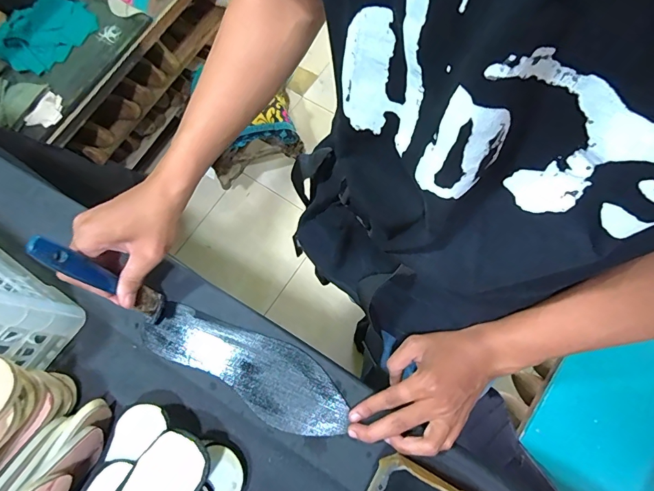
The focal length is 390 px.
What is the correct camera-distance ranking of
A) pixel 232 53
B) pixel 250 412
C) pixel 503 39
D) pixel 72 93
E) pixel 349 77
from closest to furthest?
pixel 503 39 < pixel 349 77 < pixel 232 53 < pixel 250 412 < pixel 72 93

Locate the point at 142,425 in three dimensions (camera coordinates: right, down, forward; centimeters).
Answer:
(-17.9, 17.5, 38.3)

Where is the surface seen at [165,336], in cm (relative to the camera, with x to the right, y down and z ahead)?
(-18.3, 10.4, 44.9)

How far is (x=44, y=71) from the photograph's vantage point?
35.00 inches

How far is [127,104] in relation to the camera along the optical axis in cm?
108.3

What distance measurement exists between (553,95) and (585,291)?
227mm

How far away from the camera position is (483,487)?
389 mm

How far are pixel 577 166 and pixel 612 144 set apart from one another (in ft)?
0.093

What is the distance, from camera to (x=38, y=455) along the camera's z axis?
14.40 inches

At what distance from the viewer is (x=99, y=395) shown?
1.406 ft

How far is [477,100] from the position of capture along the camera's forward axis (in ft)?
0.676

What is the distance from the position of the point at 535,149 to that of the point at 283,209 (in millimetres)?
1230

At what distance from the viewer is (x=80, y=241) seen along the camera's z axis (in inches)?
14.16

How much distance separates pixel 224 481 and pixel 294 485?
0.227 feet

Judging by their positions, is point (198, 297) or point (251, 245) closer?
point (198, 297)

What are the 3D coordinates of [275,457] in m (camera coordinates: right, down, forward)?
(-0.053, 0.219, 0.407)

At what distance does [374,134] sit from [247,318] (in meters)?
0.257

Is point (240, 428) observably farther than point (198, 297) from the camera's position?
No

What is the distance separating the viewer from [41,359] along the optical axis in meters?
0.443

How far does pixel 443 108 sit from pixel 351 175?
119 mm

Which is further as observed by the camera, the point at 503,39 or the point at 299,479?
the point at 299,479

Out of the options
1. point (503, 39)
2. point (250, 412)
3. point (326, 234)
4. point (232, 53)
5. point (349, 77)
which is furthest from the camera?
point (326, 234)

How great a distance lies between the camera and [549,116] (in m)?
0.214
